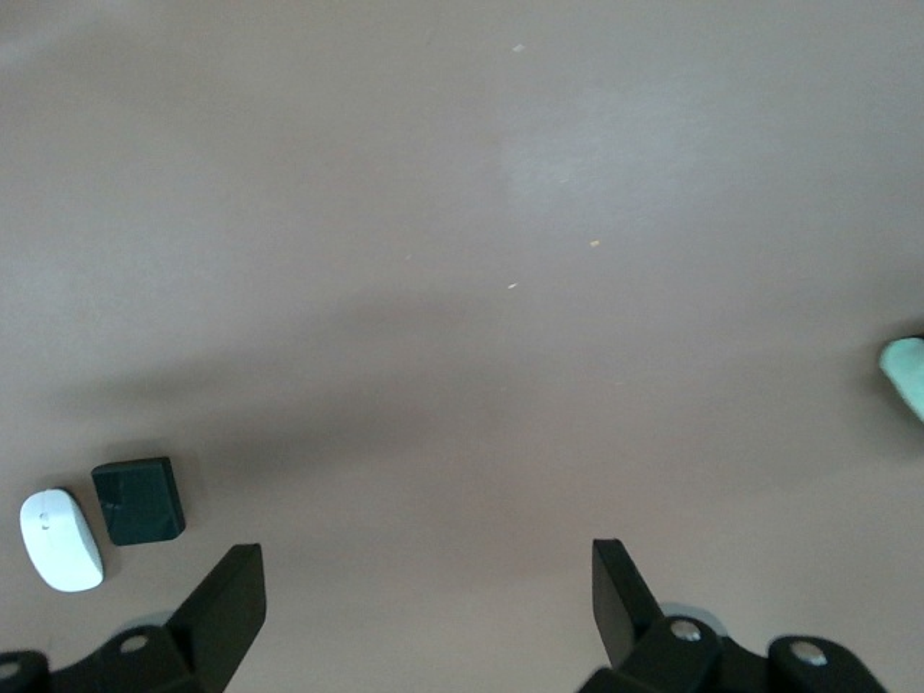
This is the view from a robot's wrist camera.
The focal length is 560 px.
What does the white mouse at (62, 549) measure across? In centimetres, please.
Approx. 6.3 centimetres.
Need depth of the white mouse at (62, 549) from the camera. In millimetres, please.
Approx. 562 millimetres.
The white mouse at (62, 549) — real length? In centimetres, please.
Approx. 11.2 centimetres.
